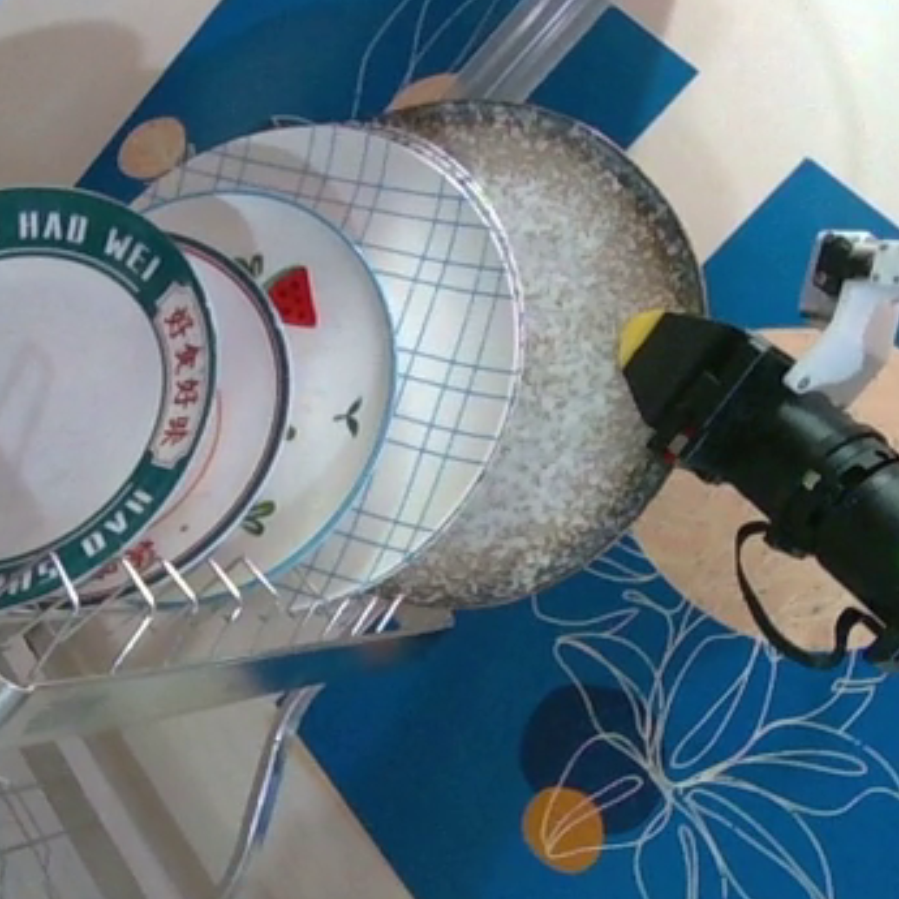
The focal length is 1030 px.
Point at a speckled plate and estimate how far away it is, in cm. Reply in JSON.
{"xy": [585, 280], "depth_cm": 49.5}
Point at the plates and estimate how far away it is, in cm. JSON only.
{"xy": [363, 360], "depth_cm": 46.8}
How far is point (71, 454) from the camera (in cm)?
38.7
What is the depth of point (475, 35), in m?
0.822
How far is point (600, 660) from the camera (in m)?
0.767
